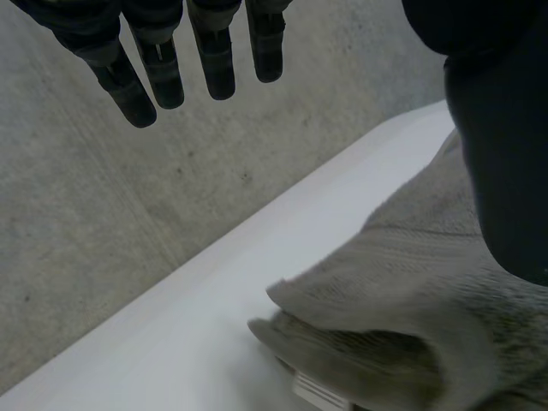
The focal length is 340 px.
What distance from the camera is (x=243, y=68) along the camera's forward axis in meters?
0.702

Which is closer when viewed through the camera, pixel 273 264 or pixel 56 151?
pixel 273 264

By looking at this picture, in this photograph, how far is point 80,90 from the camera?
55.3 cm

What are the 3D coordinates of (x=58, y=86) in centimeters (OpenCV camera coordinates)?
(-34.9, -19.8, 53.8)

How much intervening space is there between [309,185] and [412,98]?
501 millimetres

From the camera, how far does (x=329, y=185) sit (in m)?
0.612

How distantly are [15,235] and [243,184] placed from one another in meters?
0.389

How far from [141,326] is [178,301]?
0.057 m

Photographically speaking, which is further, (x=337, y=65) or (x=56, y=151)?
(x=337, y=65)

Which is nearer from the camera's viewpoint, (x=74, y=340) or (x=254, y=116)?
(x=74, y=340)

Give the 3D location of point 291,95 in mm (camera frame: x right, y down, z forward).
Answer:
(38, -255, 758)

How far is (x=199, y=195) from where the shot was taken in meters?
0.647

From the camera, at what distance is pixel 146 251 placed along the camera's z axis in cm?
59.6

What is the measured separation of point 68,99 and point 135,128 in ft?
0.360

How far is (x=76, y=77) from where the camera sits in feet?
1.807

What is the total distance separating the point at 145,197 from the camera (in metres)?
0.599

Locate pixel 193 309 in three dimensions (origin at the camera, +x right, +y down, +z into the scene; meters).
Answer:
(-0.103, 0.128, 0.423)

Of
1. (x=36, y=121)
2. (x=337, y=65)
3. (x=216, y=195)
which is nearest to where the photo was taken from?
(x=36, y=121)

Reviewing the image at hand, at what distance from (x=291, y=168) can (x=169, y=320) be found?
0.434m

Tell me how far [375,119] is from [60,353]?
2.757 feet

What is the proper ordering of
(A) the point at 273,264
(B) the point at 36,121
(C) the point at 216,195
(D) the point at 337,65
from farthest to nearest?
(D) the point at 337,65
(C) the point at 216,195
(B) the point at 36,121
(A) the point at 273,264

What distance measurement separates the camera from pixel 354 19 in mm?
860

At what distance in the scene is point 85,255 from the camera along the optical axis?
549mm
